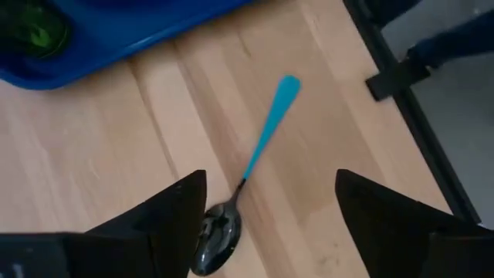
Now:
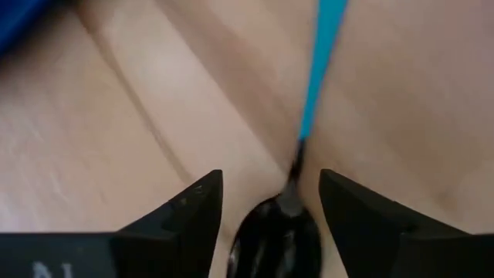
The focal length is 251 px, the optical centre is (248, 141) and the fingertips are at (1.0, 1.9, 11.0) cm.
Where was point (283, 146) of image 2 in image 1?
[234, 178]
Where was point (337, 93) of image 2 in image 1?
[268, 158]
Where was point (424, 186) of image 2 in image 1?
[295, 214]
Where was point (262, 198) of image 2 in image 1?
[218, 202]
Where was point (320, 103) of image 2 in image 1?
[258, 162]
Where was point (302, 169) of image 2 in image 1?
[240, 193]
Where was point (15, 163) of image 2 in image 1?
[65, 147]
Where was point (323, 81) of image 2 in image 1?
[262, 151]
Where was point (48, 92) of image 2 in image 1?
[100, 109]
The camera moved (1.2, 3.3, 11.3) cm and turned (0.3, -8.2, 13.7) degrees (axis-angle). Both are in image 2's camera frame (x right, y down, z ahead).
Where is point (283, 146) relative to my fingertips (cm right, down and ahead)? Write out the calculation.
Same point in image 1: (234, 178)
Lens distortion: small, but the shift is too small to rely on once the turn is undone
Depth by eye ≈ 12.6 cm
Right of the camera = (x − centre x) × depth / focal length = (283 − 248) × 12.6 / 251 = 1.8 cm
Down from the camera = (y − centre y) × depth / focal length = (146 − 141) × 12.6 / 251 = 0.3 cm
From the fingertips = (right, down, depth) − fingertips = (1.8, 0.3, 12.6) − (1.0, 1.9, 11.0) = (0.8, -1.6, 1.6) cm
If I closed now, would that point be between the fingertips? no
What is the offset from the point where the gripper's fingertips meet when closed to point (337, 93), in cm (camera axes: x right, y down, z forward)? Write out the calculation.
Same point in image 1: (268, 158)
Lens distortion: small
Without the rotation = (268, 158) rotated by (-0.3, 8.2, -13.7) degrees = (308, 150)
Disparity in y = 150 − 93 = 57 px
Pixels from centre = 150 − 141 = 9 px
Depth = (focal length × move down − pixels from centre × move ahead) / disparity = (251 × 3.3 − 9 × 11.3) / 57 = (828.3 − 101.7) / 57 = 726.6 / 57 = 12.7 cm
Right of the camera = (x − centre x) × depth / focal length = (337 − 248) × 12.7 / 251 = 4.5 cm
Down from the camera = (y − centre y) × depth / focal length = (93 − 141) × 12.7 / 251 = -2.4 cm
From the fingertips = (right, down, depth) − fingertips = (4.5, -2.4, 12.7) − (1.0, 1.9, 11.0) = (3.5, -4.3, 1.7) cm
If I closed now, would that point be between the fingertips? no
